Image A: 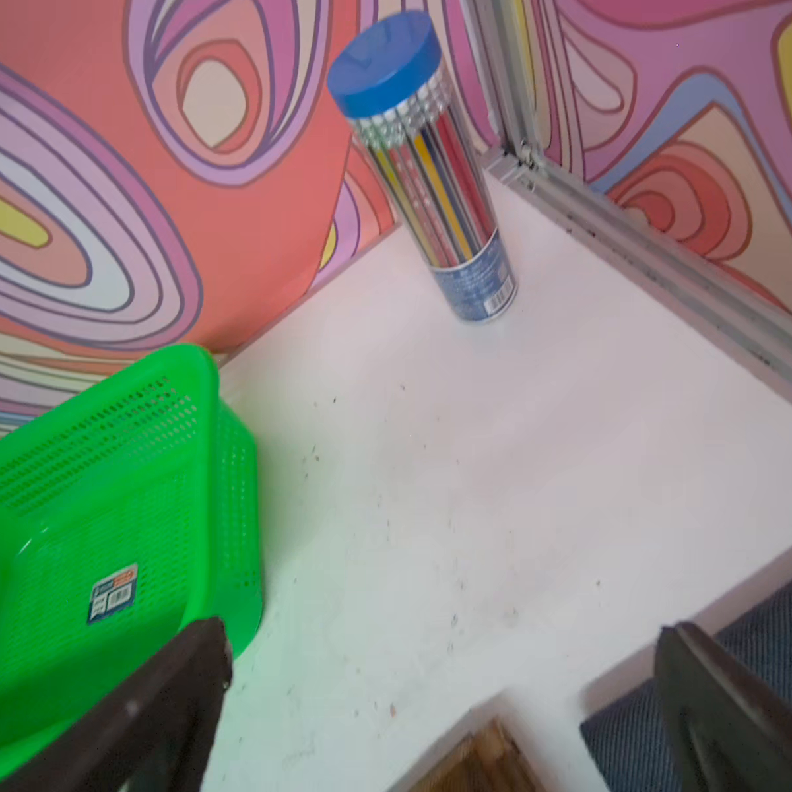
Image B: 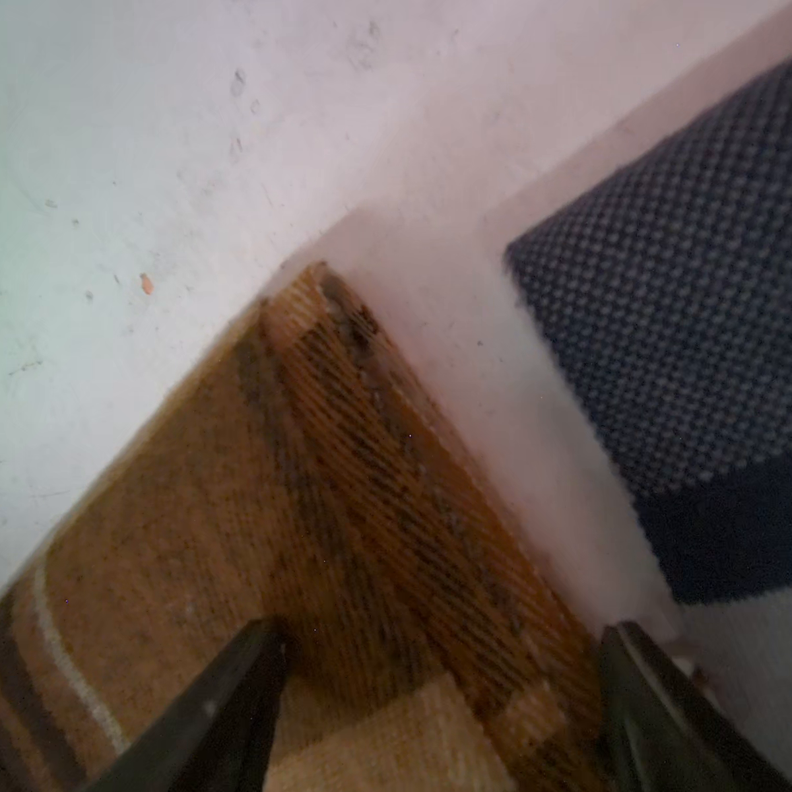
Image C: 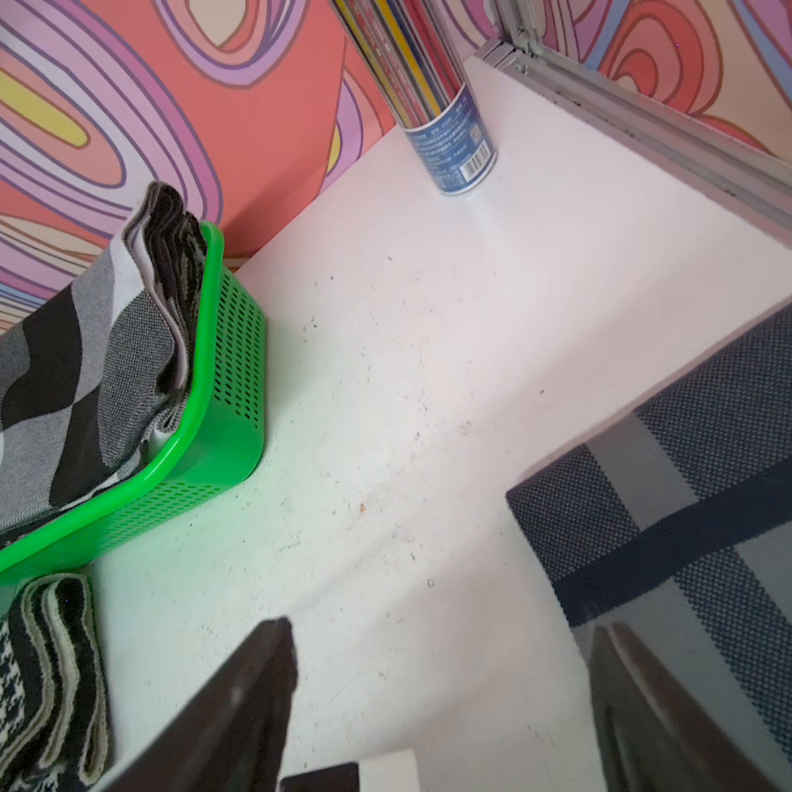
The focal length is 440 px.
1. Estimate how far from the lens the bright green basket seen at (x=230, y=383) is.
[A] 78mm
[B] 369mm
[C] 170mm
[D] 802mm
B
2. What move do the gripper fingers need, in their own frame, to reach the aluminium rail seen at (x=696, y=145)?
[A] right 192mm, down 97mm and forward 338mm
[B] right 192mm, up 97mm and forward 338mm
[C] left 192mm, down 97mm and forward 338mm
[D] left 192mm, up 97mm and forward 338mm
B
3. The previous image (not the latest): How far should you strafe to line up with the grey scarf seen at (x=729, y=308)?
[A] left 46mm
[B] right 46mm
B
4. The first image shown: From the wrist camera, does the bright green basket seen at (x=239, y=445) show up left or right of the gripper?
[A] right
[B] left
B
